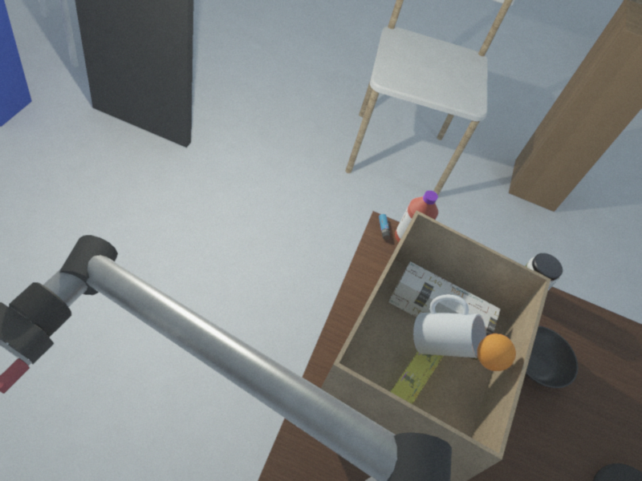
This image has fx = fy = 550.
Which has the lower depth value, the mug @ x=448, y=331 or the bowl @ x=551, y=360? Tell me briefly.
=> The mug is closer to the camera.
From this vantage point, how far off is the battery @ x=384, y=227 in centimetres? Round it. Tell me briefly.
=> Roughly 130 cm.
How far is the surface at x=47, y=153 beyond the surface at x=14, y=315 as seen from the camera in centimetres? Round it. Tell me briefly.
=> My estimate is 129 cm.
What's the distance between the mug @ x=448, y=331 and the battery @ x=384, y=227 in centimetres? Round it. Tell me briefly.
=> Straight line: 36 cm.
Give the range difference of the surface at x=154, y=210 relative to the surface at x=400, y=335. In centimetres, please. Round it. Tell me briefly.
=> Roughly 86 cm.
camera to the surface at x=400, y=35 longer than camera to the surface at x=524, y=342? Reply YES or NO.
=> YES
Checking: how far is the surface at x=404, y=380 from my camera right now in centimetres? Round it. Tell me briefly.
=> Looks like 105 cm.
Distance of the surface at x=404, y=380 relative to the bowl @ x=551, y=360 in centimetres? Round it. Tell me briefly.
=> Approximately 37 cm.
